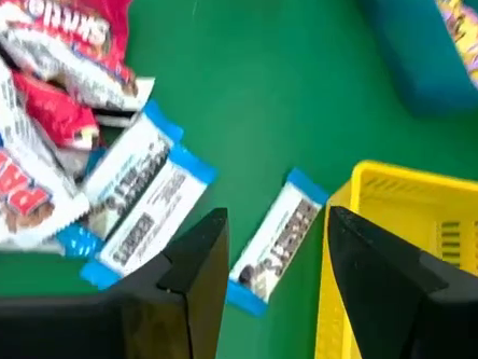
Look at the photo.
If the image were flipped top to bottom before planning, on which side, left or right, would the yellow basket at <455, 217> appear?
right

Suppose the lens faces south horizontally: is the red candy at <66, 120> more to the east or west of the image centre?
east

